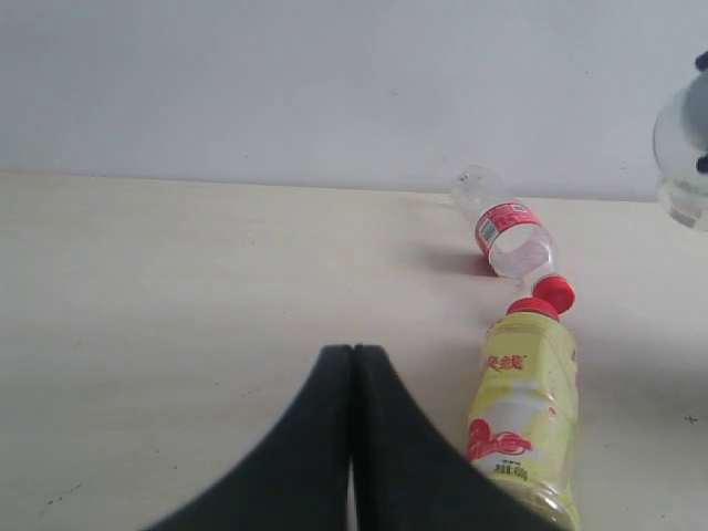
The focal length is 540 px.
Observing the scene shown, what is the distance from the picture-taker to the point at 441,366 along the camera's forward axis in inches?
16.61

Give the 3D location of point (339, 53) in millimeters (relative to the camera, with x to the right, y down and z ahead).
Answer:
(-15, -211, 615)

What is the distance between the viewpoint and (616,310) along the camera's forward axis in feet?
1.691

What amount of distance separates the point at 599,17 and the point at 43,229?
64.1cm

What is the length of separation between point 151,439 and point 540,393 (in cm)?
23.7

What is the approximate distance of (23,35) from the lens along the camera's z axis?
22.35 inches

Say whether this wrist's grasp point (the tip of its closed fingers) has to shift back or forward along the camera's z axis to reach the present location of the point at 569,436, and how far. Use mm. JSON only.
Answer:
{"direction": "forward", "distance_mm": 189}

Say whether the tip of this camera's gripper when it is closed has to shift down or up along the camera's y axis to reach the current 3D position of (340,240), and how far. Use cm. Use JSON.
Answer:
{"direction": "up", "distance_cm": 3.2}

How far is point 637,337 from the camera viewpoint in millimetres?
481

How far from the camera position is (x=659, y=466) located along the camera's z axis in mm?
360

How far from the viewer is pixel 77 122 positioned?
62.1cm

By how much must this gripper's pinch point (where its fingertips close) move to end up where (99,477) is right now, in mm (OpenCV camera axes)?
(-146, 103, 194)

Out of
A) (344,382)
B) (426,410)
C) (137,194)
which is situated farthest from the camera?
(137,194)

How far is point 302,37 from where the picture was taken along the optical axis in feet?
1.969

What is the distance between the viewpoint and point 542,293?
46.3 centimetres

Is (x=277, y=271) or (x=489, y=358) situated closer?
(x=489, y=358)

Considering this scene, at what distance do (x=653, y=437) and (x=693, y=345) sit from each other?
0.453 ft

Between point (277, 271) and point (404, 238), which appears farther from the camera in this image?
point (404, 238)

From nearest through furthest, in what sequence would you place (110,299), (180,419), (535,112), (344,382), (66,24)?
(344,382) → (180,419) → (110,299) → (66,24) → (535,112)

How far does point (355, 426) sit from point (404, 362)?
332mm

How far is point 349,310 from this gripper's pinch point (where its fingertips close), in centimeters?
35.3

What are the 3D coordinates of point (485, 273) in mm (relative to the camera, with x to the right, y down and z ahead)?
(133, 33, 546)

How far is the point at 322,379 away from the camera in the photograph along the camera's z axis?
0.320 feet

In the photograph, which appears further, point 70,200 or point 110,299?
point 70,200

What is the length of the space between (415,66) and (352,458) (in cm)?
58.9

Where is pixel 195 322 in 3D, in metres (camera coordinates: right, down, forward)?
(-0.126, 0.065, 0.439)

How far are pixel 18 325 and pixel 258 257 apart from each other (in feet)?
0.671
